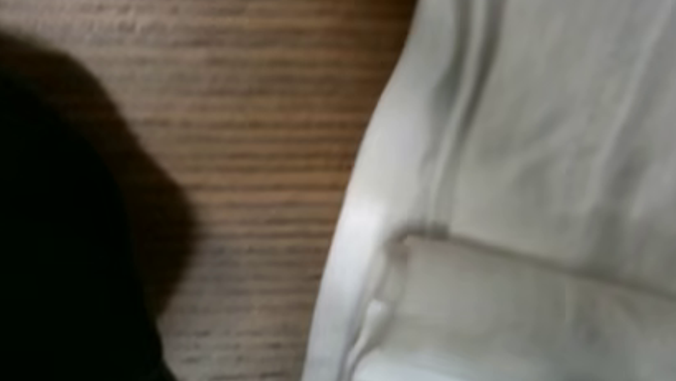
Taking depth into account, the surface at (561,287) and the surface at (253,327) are 5.8 cm apart.
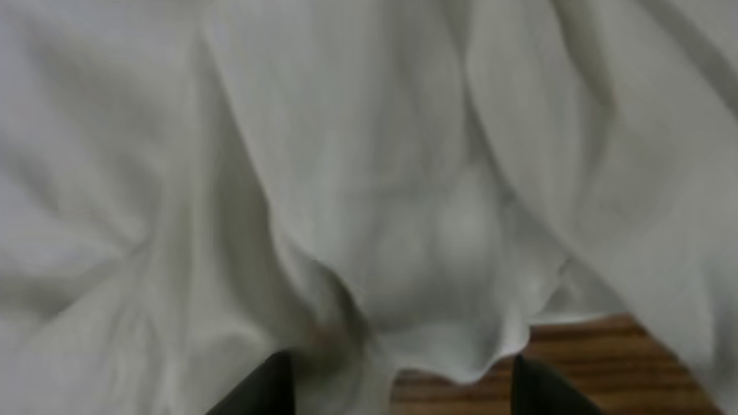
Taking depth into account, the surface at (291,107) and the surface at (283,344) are 5.4 cm apart.
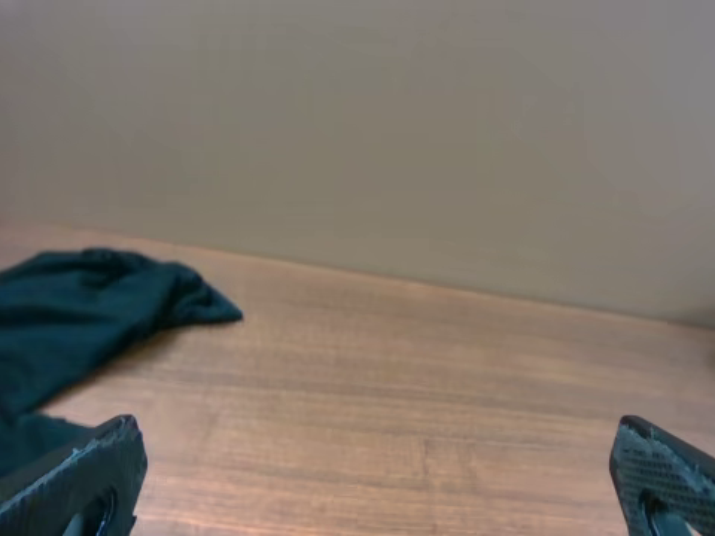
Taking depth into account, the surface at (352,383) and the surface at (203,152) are 32.6 cm apart.
